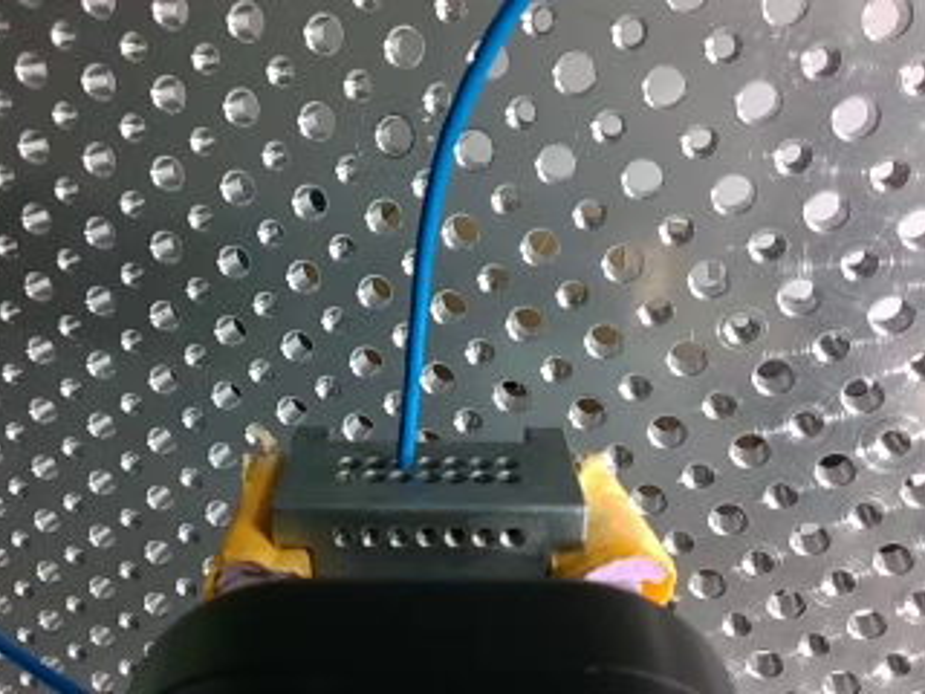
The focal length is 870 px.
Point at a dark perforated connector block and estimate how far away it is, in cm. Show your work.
Pixel: (472, 516)
Edge pixels: (276, 503), (582, 503)
Apparent size = 582 - 276 = 306 px
Actual size ≈ 4.1 cm
Depth = focal length * actual size / apparent size = 870 * 4.1 / 306 = 11.7 cm
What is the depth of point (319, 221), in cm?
22.5
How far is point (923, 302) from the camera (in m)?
0.195
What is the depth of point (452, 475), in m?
0.122
